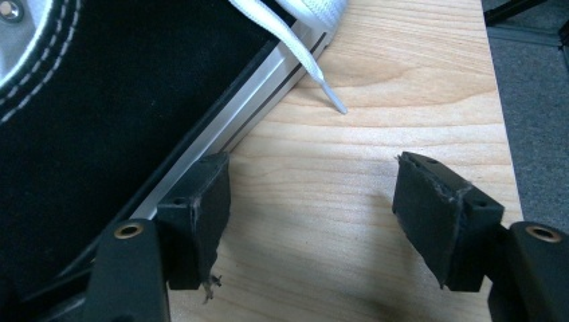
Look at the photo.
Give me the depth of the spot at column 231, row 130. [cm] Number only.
10.6
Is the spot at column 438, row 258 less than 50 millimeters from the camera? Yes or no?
no
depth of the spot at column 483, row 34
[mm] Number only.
156
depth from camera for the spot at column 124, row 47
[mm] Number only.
68
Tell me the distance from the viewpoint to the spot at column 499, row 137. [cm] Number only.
12.2
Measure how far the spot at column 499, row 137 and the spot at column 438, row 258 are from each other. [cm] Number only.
8.2
